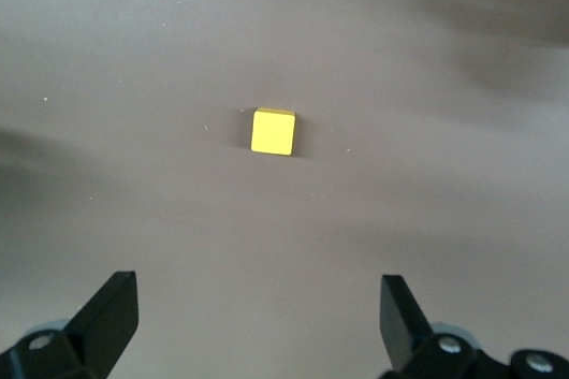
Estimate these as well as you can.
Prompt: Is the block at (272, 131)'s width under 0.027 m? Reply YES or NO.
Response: NO

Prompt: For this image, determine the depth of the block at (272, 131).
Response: 510 mm

